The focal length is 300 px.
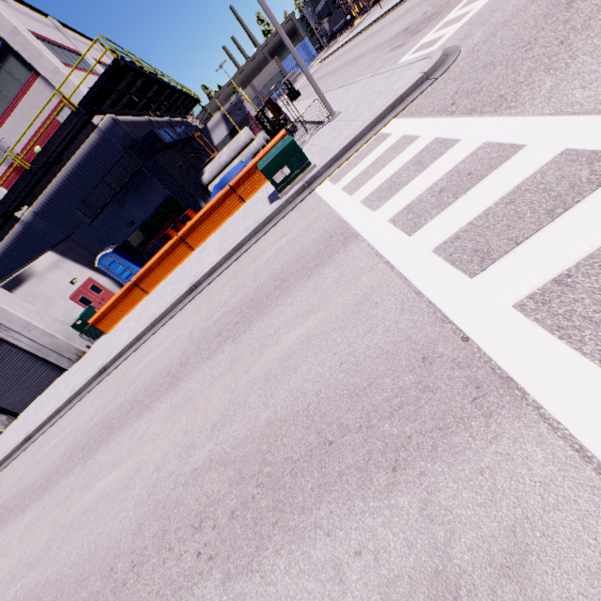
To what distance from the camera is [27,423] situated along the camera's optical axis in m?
14.0

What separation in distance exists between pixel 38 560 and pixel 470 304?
8.55 meters

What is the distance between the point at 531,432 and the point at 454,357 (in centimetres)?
83

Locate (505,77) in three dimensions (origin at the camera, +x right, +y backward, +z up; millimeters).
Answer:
(3833, -5613, 4166)

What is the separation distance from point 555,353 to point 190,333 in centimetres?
757

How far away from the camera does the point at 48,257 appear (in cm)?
1798

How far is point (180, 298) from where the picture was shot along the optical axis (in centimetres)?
1036

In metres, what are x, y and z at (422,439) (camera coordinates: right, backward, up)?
(1.03, -2.55, -1.18)

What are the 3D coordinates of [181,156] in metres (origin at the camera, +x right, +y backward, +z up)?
(-10.23, -25.88, 12.41)

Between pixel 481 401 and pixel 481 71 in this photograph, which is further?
pixel 481 71

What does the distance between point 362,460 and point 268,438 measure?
139 cm

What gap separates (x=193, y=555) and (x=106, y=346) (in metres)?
12.6

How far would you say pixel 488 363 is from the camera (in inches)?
102

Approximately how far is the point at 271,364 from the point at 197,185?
23095mm

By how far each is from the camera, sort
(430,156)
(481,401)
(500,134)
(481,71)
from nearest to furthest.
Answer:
(481,401)
(500,134)
(430,156)
(481,71)

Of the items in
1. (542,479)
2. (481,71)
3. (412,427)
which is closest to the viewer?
(542,479)

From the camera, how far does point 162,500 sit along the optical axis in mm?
4309

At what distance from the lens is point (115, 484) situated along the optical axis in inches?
218

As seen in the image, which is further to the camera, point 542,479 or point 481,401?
point 481,401

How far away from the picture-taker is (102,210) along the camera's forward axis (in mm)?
19562

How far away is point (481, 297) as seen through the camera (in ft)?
9.97

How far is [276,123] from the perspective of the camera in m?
17.2

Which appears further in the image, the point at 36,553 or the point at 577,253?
the point at 36,553
